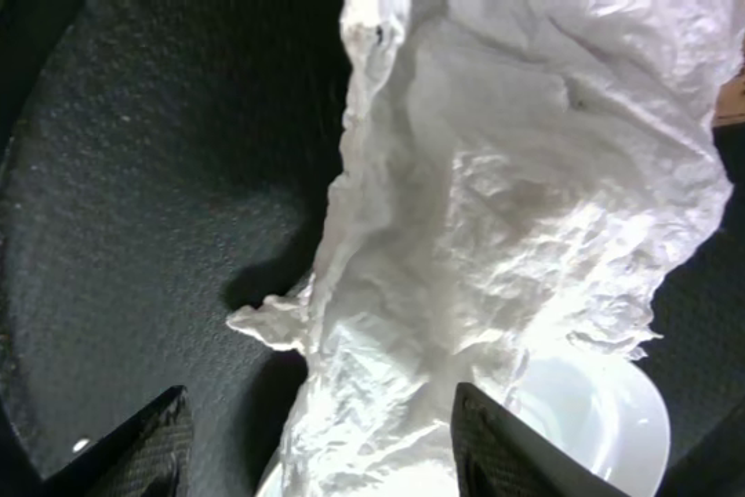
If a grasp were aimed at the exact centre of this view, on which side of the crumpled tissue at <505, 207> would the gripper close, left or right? Left.
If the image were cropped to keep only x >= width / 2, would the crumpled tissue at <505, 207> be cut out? No.
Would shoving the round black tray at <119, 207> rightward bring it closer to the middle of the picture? Yes.
